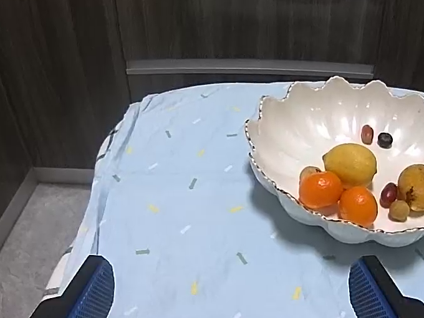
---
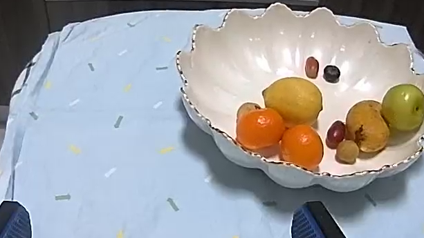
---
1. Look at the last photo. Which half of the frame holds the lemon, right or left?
right
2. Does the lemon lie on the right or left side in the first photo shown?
right
